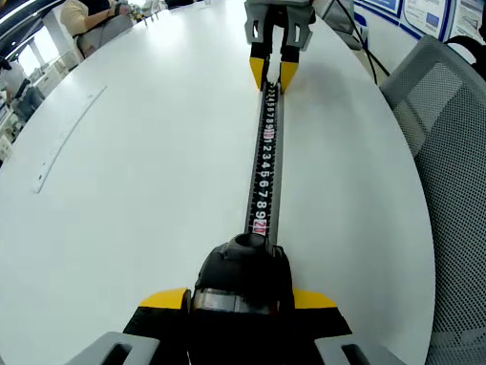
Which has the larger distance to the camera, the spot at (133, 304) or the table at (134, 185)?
The table at (134, 185).
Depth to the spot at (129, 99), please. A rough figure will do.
13 inches.
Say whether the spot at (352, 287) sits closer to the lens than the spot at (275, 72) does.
Yes.
